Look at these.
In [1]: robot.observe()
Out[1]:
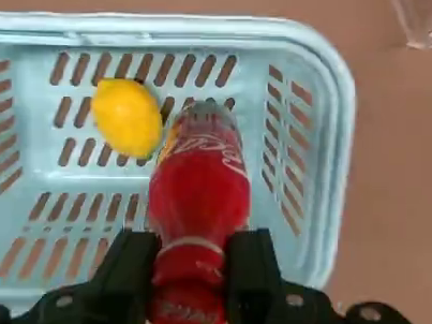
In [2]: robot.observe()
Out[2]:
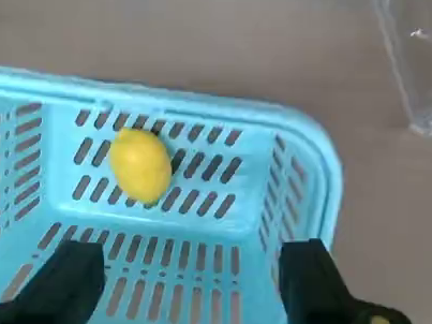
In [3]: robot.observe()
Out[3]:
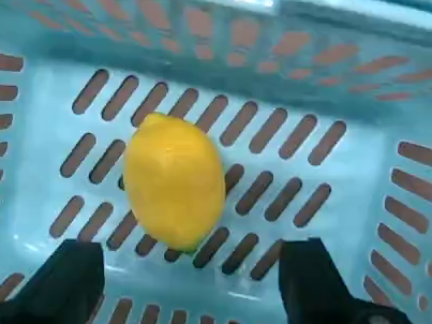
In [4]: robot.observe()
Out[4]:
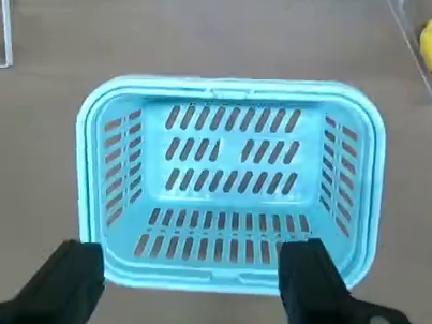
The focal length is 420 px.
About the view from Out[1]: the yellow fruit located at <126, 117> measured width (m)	0.07
